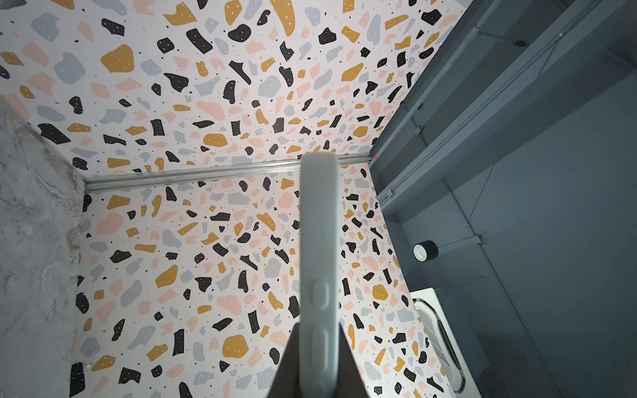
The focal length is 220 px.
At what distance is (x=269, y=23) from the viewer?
0.432 metres

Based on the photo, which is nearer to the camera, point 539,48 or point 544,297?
point 539,48

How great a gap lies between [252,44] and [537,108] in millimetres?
2533

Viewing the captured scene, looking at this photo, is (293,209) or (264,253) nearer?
(264,253)

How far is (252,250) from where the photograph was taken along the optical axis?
0.711 meters

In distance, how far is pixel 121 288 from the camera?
571 millimetres

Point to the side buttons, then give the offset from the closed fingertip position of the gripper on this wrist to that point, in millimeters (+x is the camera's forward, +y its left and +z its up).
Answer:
[320, 293], offset (-34, -1, 29)

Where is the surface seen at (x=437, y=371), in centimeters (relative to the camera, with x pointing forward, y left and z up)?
(75.4, -41.4, -52.0)

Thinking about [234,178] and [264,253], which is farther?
[234,178]

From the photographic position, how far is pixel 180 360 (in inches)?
21.76

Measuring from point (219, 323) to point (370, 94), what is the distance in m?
0.756

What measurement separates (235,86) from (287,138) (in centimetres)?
23.7

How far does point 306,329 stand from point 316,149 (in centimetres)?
80.0

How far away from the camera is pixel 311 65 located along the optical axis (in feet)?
1.753

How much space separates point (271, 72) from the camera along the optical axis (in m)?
0.517

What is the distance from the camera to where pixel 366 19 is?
0.483 metres

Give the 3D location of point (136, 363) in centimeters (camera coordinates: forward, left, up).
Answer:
(52.4, 41.9, -34.4)

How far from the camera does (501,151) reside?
216.7cm
